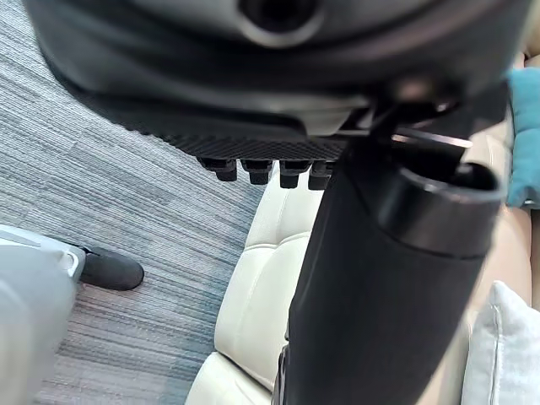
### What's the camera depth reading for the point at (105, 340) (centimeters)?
47.5

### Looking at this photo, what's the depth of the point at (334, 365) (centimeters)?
6.3

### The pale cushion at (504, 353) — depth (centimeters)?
31.7

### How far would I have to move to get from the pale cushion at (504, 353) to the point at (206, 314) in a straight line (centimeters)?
52.4

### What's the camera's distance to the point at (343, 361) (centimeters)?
6.1

